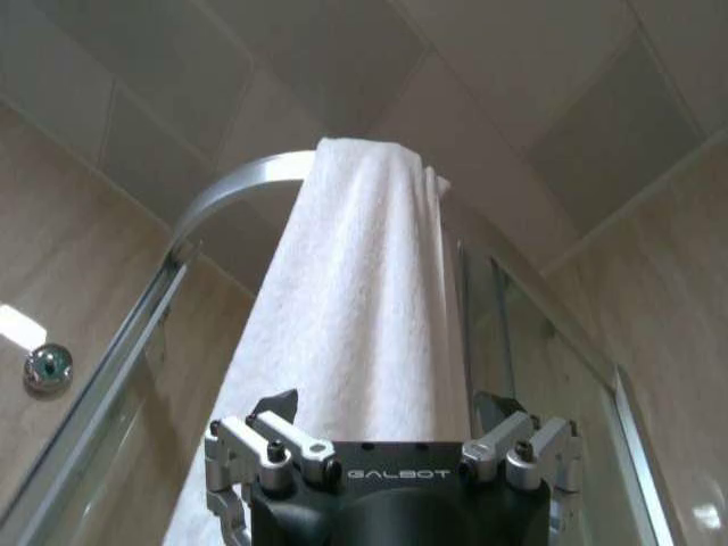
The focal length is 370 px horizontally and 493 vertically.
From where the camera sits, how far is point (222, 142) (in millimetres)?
1009

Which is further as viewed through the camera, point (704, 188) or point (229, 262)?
point (229, 262)

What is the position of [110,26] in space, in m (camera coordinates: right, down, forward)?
(-0.612, -0.453, 0.884)

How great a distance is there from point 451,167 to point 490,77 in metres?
0.19

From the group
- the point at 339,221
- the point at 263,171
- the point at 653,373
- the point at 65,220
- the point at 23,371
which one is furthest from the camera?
the point at 65,220

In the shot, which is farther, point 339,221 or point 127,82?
point 127,82

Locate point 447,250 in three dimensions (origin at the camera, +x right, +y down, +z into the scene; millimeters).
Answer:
(118, -30, 533)

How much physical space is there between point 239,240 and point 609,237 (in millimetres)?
1075

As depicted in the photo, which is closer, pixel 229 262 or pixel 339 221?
pixel 339 221

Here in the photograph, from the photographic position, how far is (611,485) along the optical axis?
64.0 centimetres

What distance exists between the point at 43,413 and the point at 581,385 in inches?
46.73

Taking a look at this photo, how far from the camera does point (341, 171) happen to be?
53.4cm

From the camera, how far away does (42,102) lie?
3.347 feet

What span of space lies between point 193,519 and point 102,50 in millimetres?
1006

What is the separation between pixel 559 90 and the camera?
81.5 centimetres

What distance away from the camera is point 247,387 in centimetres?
32.6

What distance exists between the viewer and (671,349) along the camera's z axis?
2.400 ft

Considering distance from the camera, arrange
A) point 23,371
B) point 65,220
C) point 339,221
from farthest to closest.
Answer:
point 65,220 > point 23,371 > point 339,221

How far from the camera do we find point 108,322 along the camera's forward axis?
3.318 ft

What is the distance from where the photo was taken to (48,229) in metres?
1.01

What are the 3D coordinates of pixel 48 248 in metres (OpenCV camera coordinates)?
(-0.857, -0.060, 0.993)

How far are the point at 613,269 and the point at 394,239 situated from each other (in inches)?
30.15

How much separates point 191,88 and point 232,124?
114 millimetres
